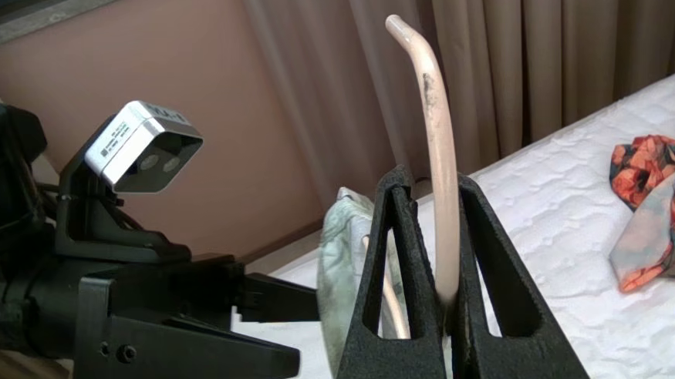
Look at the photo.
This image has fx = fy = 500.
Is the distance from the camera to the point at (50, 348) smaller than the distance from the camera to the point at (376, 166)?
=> Yes
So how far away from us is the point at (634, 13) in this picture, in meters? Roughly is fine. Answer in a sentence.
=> I'd say 1.7 m.
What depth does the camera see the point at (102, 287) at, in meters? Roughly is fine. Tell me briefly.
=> About 0.2 m from the camera.
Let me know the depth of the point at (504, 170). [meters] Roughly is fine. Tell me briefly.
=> 1.1 m, roughly.
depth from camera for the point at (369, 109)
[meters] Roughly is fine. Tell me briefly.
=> Maybe 1.9 m.
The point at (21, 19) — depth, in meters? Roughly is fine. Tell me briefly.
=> About 1.4 m.
